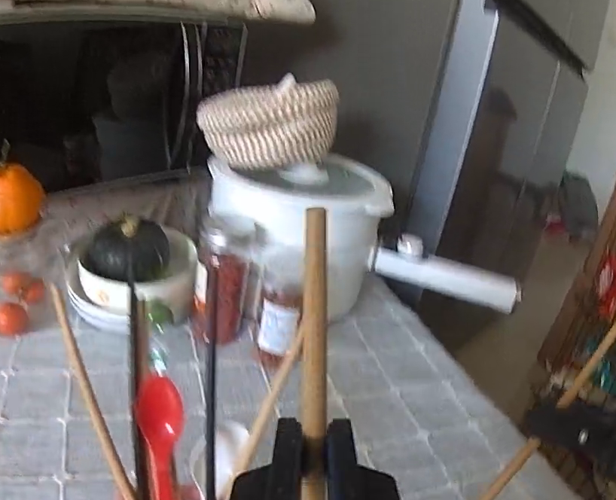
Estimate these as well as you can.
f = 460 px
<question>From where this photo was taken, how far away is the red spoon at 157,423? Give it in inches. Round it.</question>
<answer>9 inches</answer>
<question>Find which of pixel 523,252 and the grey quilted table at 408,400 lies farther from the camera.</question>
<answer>Pixel 523,252</answer>
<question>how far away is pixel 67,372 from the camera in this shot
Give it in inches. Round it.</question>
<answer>17 inches</answer>
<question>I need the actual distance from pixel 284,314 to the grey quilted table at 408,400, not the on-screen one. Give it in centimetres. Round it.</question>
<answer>17 centimetres</answer>
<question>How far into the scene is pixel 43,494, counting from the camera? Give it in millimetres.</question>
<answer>300 millimetres</answer>
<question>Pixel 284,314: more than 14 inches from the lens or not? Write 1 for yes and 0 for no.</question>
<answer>1</answer>
